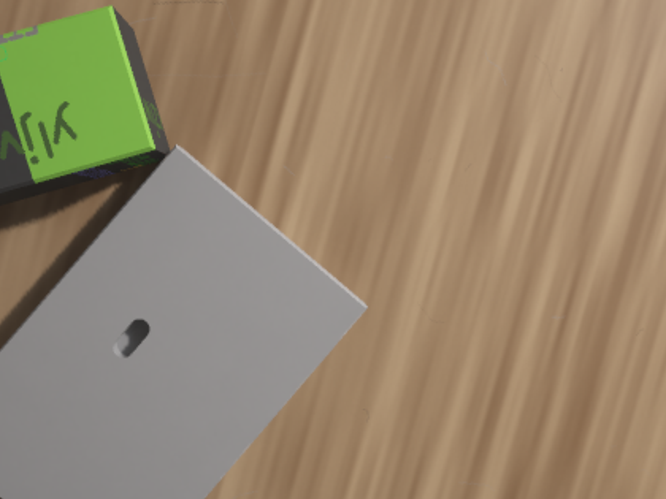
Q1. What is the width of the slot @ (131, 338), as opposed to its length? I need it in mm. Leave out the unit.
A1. 5

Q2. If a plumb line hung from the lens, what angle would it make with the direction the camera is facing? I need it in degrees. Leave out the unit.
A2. 3

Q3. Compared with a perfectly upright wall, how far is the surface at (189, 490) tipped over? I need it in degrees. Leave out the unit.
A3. 90

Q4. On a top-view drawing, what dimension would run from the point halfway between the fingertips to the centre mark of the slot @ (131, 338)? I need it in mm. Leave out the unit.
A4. 51

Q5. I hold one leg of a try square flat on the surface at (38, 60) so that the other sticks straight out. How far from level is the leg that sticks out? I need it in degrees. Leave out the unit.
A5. 90

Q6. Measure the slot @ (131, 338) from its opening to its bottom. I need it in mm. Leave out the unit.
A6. 5

